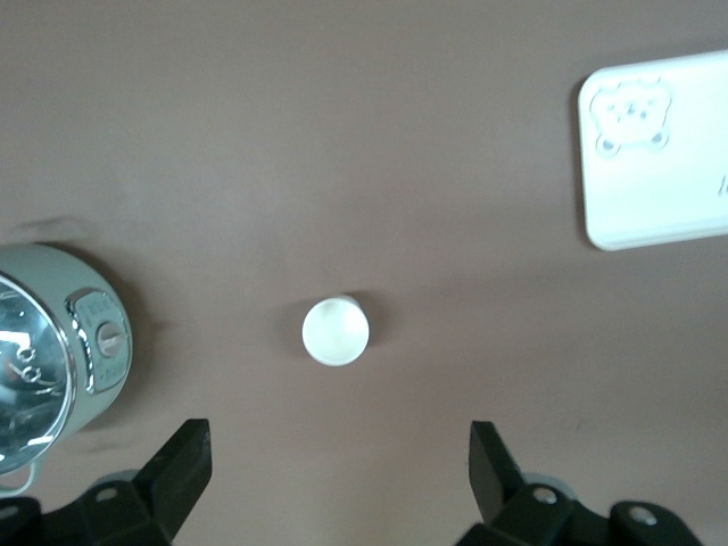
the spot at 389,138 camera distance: 55 centimetres
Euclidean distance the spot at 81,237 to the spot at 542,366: 63 centimetres
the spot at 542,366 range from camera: 60 centimetres
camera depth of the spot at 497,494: 12 centimetres
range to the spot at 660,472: 63 centimetres
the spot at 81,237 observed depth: 57 centimetres
